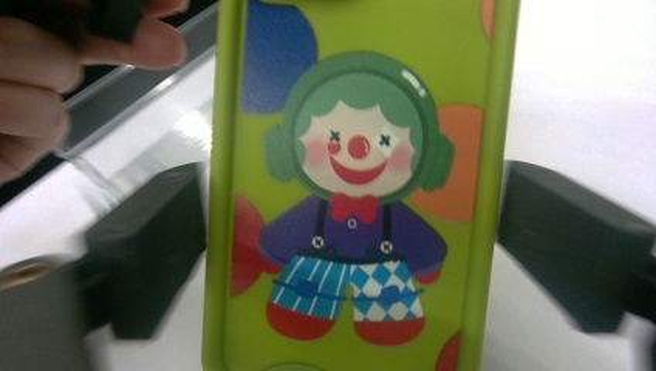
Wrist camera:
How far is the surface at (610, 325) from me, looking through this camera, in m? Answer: 0.063 metres, roughly.
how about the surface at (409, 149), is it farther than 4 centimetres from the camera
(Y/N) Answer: Y
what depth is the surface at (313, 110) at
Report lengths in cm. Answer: I'd say 8.6 centimetres.
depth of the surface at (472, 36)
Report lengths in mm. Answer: 83 millimetres, roughly.
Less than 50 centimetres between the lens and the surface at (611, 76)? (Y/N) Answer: Y
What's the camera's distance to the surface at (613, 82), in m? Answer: 0.202 metres.
